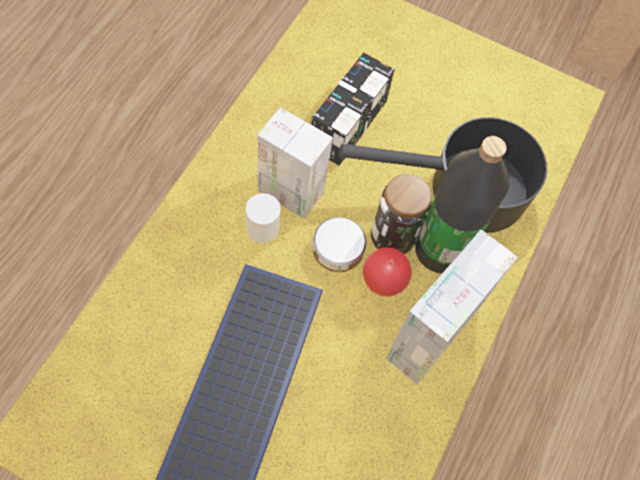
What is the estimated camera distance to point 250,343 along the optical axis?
1.135 metres

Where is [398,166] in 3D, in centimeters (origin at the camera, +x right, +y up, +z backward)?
(13.5, 12.7, -130.5)

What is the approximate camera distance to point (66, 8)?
2.428 m

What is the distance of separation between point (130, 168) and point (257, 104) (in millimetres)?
959

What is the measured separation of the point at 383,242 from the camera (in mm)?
1193

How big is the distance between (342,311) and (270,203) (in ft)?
0.664

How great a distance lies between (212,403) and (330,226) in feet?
1.083

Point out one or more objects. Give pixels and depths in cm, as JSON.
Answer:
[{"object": "bottle", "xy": [463, 204], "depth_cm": 102.2}, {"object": "can", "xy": [339, 244], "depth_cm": 119.3}]

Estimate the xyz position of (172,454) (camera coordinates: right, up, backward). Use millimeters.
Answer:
(-206, -299, -1054)

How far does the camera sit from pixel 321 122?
121.9 centimetres

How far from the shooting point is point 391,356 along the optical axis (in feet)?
3.706

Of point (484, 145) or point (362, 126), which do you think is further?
point (362, 126)

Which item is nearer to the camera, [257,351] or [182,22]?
[257,351]

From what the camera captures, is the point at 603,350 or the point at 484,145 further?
the point at 603,350

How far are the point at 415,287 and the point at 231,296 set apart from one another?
292mm

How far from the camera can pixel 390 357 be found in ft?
3.726

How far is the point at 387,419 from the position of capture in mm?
1114

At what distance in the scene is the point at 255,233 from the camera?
119.7 centimetres
